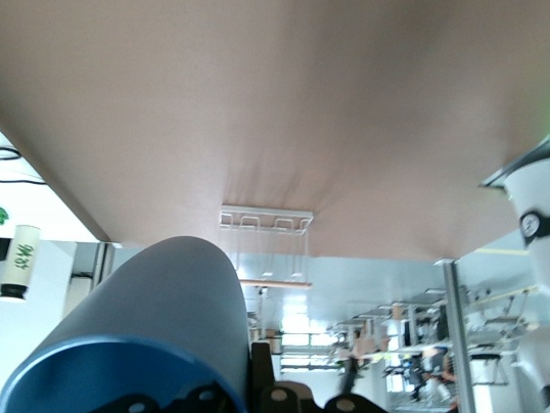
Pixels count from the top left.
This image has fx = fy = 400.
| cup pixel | column 143, row 354 |
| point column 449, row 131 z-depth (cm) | 66.4 |
